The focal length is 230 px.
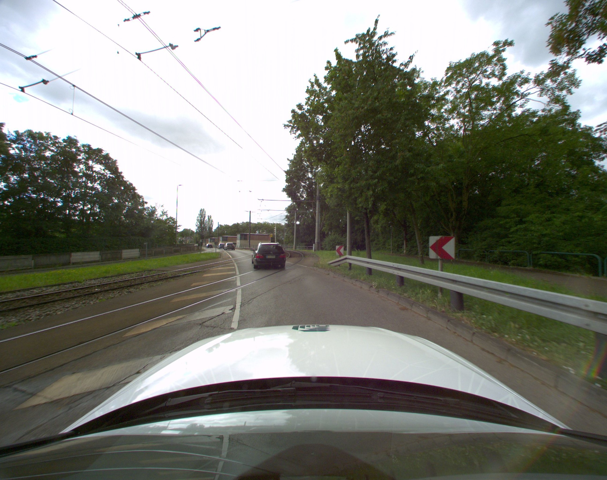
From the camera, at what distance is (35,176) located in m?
16.2

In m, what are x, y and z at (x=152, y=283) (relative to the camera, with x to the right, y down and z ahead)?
(-6.00, 1.69, 8.78)

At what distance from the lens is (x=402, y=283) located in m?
6.04

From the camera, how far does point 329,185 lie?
1211 cm

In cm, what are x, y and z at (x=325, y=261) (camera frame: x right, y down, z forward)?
(111, 146, 1446)

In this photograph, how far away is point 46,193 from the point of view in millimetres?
17400

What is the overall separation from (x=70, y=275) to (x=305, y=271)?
391 inches

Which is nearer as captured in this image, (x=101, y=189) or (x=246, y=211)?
(x=101, y=189)

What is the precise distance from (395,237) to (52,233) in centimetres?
3681

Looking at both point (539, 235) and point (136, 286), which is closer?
point (136, 286)

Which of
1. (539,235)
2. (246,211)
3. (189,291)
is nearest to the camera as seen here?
(189,291)

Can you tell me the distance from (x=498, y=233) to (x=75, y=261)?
3045 centimetres

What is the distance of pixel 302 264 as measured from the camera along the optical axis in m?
14.3

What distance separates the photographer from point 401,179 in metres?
9.77

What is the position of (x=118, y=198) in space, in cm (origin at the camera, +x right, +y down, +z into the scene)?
(-1764, -370, 2117)

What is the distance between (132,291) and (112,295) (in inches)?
26.7

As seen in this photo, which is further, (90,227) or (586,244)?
(90,227)

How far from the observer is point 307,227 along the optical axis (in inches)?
2082

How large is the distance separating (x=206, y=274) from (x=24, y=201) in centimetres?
1684

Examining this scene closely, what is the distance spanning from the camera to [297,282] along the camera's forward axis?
834 cm

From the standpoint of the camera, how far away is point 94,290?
782cm

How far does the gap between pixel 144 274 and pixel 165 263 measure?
12.6 ft

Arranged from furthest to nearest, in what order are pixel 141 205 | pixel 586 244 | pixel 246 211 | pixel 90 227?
pixel 246 211 → pixel 141 205 → pixel 90 227 → pixel 586 244
